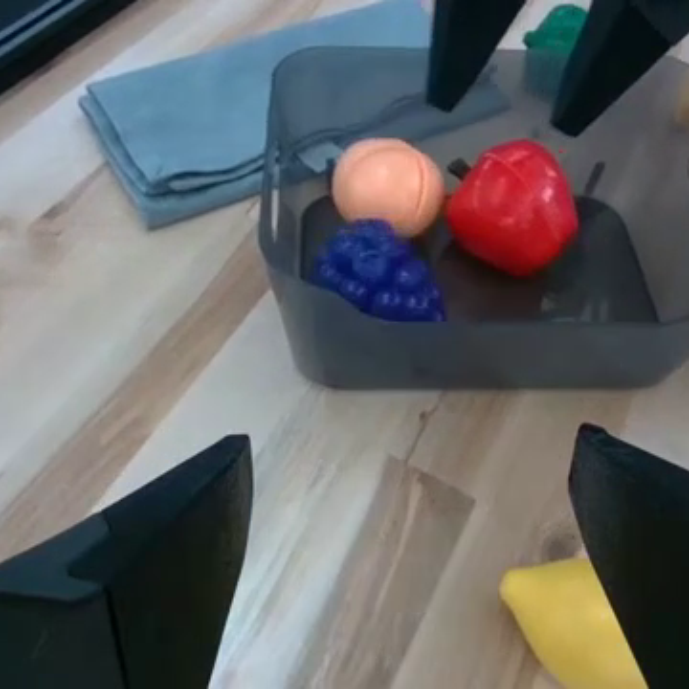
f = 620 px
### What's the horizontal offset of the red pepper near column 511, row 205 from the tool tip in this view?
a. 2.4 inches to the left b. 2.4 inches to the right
b

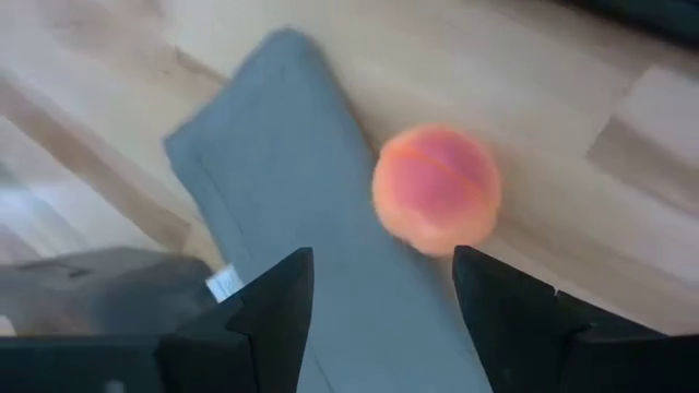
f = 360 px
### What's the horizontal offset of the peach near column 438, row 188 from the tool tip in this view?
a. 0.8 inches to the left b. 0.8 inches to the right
b

